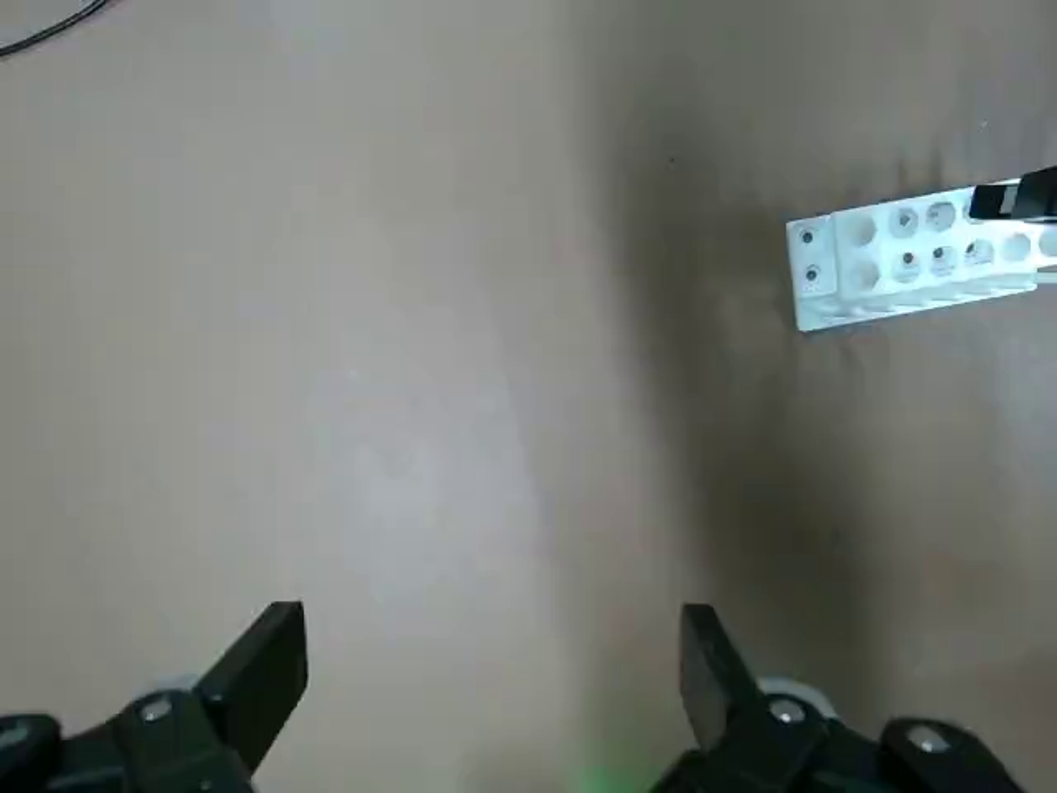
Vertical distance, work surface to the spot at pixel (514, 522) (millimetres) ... 0
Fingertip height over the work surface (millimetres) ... 450
